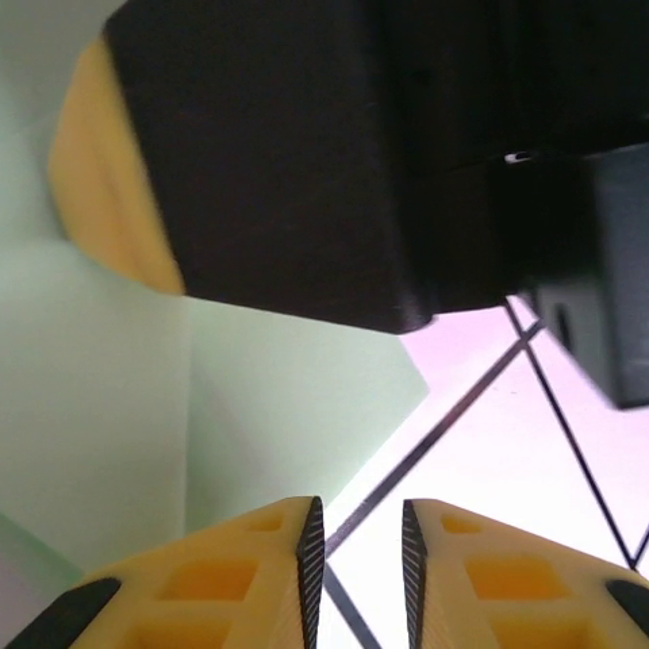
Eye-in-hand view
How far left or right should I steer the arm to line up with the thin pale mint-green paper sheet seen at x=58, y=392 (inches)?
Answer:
Around 2.2 in to the left.
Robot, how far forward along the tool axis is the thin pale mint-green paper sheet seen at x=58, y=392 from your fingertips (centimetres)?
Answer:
Looks like 1.3 cm.
